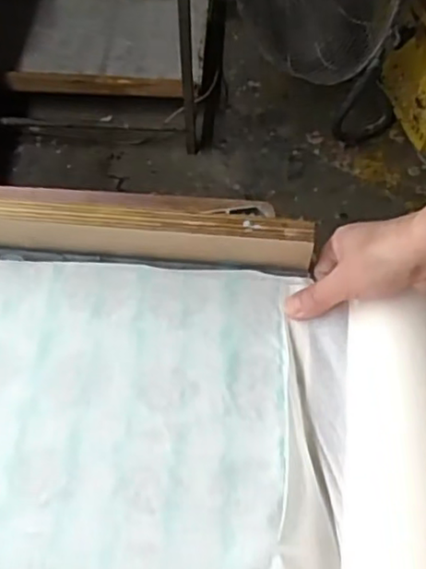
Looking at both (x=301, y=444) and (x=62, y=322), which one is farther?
(x=62, y=322)

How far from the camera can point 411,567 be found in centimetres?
34.5

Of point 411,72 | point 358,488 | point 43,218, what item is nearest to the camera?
point 358,488

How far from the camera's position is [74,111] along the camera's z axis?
146.4 centimetres

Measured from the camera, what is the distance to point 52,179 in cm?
145.5

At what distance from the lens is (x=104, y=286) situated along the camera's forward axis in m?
0.455

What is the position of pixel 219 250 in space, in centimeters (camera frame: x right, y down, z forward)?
(0.5, -2.5, 44.0)

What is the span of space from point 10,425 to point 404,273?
25.9 cm

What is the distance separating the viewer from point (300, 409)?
40.7 cm

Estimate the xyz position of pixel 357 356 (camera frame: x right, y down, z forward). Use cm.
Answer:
(9.0, 4.3, 40.4)

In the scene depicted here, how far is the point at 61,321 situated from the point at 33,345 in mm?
24

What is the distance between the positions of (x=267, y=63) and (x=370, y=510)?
4.487ft

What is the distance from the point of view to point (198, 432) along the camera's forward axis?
1.343 ft

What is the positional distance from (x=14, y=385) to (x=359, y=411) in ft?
0.714

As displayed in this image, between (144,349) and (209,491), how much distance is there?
0.100m

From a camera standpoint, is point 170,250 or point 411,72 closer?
point 170,250

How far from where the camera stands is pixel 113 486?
39.1 cm

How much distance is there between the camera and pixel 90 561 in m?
0.375

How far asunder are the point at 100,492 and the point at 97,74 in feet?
3.901

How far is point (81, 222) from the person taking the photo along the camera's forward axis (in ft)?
1.435

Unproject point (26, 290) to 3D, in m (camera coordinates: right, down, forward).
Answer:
(-0.131, 0.003, 0.453)

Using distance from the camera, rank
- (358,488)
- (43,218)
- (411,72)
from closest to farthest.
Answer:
1. (358,488)
2. (43,218)
3. (411,72)
